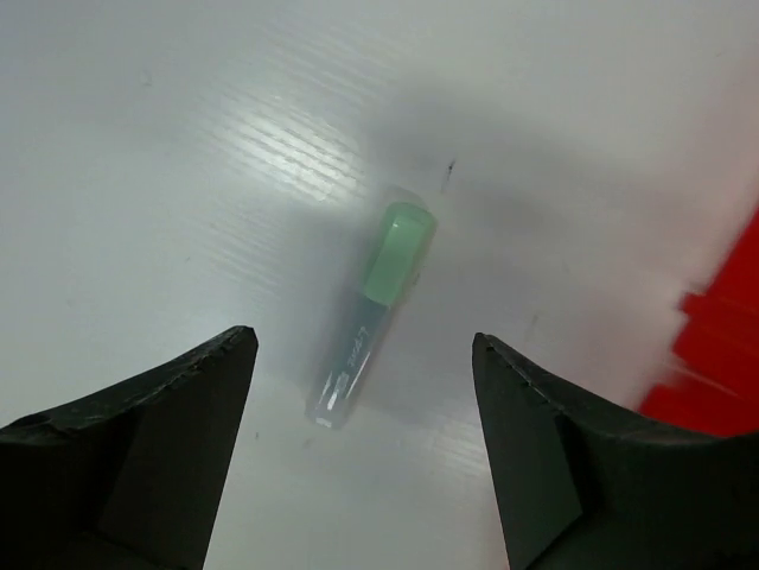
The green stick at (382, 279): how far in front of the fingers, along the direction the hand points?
about 6.6 cm
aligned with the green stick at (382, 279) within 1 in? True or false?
false
